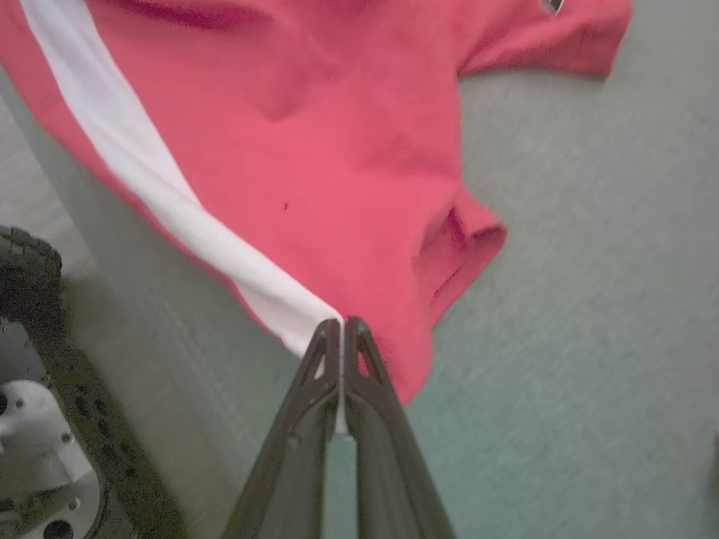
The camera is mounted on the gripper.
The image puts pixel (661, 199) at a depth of 7.9 in.
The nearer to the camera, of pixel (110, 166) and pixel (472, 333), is pixel (110, 166).
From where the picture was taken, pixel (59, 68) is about 5.9 in away.
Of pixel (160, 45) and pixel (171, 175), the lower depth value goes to pixel (171, 175).
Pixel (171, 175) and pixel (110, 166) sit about 0.9 in from each other.
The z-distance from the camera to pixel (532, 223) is 7.5 in.
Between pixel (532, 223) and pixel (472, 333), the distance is 2.5 in.
